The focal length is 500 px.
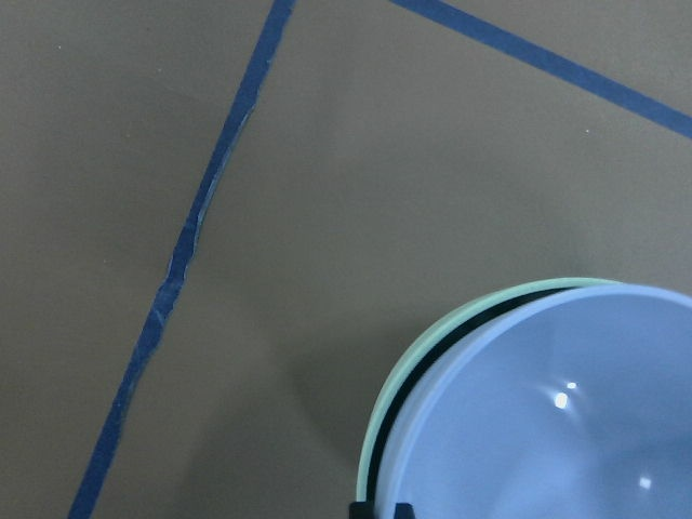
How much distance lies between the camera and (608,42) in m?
0.240

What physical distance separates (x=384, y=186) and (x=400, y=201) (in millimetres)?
11

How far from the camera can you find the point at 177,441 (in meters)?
0.237

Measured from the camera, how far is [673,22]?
0.242 metres

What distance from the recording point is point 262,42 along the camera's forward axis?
23.0 cm

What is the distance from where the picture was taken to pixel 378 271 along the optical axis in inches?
9.42

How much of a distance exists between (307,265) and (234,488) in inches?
4.43

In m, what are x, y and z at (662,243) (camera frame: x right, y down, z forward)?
(0.156, -0.009, 0.247)

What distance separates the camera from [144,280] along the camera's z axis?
23.2 cm

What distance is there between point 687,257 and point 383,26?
0.613 ft

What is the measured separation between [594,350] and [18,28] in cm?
28.3

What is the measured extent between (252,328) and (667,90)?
0.760 feet

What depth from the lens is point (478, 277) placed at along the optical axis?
242 mm

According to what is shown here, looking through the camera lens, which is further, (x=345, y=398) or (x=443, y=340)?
(x=345, y=398)

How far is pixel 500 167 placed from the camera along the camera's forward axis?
240 mm

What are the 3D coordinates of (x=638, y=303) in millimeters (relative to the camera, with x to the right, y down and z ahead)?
(108, 15, 184)

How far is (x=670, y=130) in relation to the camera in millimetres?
245

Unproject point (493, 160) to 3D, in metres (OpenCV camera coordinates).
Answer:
(0.071, -0.048, 0.240)

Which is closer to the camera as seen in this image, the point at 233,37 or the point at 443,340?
the point at 443,340

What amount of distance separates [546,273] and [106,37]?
0.763ft

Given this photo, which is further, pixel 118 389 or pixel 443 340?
pixel 118 389
